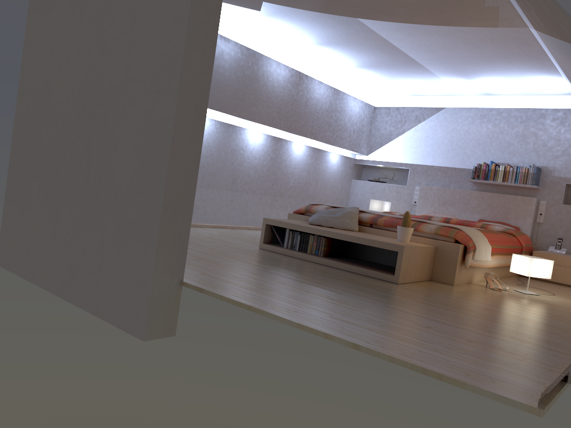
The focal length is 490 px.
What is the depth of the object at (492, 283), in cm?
443.3
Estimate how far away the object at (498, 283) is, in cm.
448.8
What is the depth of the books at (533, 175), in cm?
659.8
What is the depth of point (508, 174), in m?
6.71
